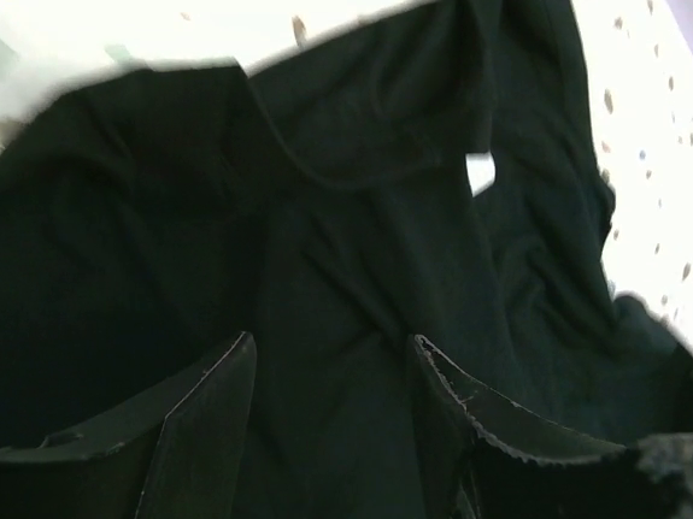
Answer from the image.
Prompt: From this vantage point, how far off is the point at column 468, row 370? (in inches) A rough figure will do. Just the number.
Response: 11

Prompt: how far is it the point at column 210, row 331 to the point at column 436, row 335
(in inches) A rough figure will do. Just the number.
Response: 5

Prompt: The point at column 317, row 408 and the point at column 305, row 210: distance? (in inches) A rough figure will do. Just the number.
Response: 4

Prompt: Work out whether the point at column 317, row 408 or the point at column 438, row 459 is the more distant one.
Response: point at column 317, row 408

